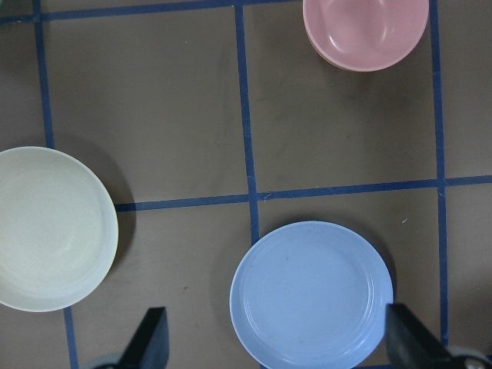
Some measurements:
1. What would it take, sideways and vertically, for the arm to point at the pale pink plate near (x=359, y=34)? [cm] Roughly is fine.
The move is 12 centimeters right and 21 centimeters up.
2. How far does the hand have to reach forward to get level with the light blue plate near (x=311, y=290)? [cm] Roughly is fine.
The light blue plate near (x=311, y=290) is 29 centimeters ahead.
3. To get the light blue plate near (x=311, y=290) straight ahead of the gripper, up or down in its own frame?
In the gripper frame, the vertical direction toward the light blue plate near (x=311, y=290) is down.
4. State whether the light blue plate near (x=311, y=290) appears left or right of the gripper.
Pretty sure it's right.
